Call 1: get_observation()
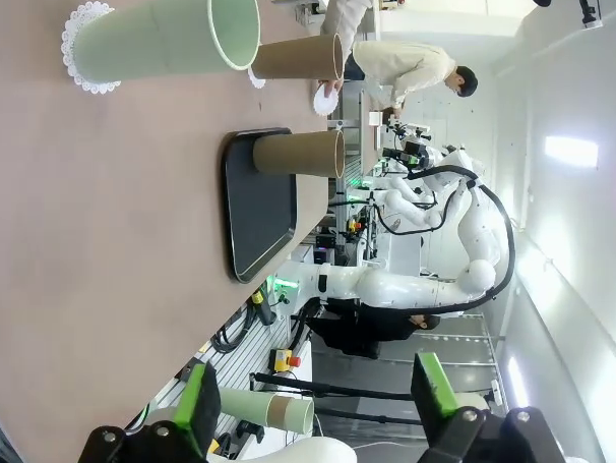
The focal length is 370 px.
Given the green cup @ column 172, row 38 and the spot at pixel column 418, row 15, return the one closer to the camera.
green cup @ column 172, row 38
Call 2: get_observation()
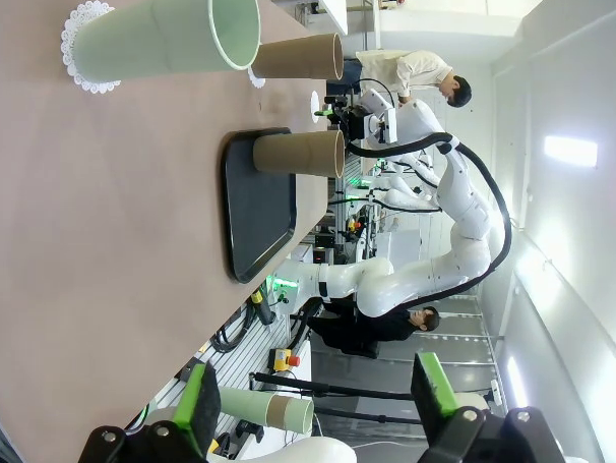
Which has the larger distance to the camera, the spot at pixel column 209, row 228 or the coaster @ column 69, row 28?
spot at pixel column 209, row 228
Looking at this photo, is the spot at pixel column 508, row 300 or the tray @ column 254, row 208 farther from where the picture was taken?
spot at pixel column 508, row 300
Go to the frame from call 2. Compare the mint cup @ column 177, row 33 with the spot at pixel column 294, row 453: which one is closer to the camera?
mint cup @ column 177, row 33
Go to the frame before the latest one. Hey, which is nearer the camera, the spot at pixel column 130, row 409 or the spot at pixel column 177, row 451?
spot at pixel column 177, row 451
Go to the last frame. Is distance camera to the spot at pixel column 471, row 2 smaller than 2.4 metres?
Nope.
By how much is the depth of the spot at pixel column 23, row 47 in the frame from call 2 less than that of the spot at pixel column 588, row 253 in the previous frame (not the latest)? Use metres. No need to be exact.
1.9
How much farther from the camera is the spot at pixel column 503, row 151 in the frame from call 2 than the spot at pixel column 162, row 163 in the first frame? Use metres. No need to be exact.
3.8
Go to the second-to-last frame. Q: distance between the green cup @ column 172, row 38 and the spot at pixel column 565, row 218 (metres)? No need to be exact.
3.2
